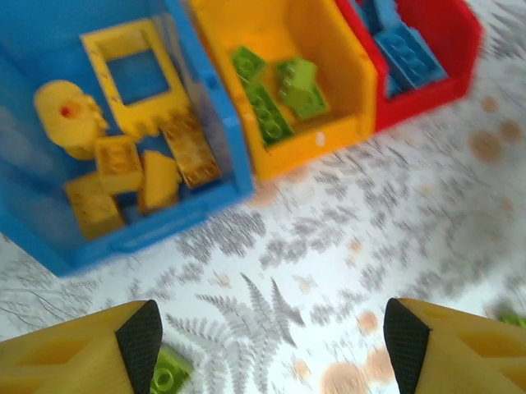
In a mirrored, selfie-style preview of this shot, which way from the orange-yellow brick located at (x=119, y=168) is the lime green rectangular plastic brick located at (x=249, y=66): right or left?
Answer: left
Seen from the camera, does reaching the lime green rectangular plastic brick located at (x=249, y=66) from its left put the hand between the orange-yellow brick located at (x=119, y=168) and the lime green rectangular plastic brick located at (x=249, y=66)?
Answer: yes
